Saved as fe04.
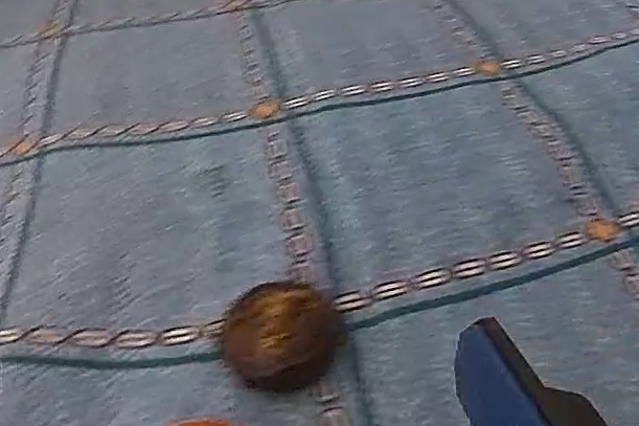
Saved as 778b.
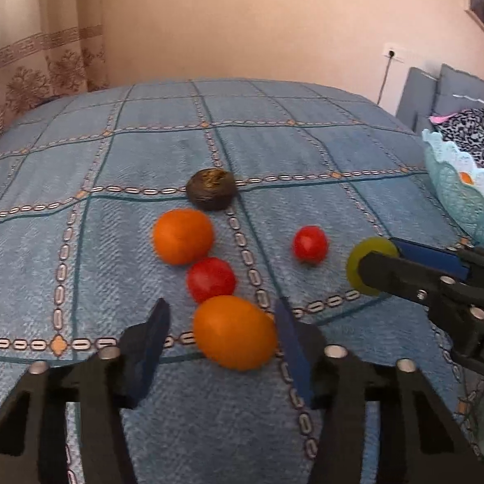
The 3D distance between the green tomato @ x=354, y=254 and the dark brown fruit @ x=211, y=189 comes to 4.4 inches.
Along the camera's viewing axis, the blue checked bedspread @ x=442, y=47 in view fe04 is 13.9 inches out.
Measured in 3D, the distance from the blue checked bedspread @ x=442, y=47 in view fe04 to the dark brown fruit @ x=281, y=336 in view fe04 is 8.9 inches.
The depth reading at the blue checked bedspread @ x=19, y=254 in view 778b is 5.9 inches.
